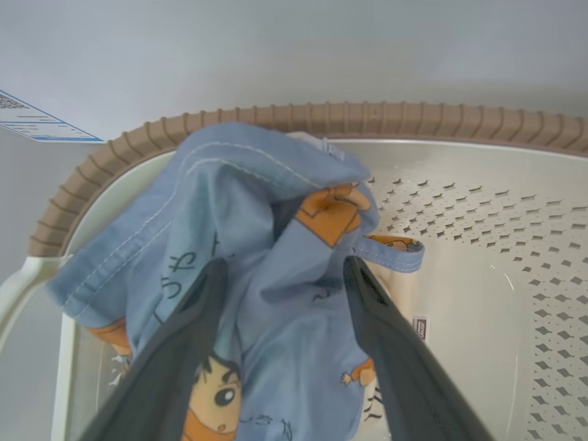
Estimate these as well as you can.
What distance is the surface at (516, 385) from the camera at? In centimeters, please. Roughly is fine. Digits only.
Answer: 20
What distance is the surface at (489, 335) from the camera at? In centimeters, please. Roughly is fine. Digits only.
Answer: 20
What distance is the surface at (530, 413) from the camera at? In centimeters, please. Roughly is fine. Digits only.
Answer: 19
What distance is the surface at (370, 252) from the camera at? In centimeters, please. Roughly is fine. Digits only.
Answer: 17
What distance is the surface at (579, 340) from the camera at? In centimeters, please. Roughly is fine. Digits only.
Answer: 17
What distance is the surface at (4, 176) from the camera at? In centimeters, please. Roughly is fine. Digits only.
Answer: 27
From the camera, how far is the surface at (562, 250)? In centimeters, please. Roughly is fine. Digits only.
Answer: 16
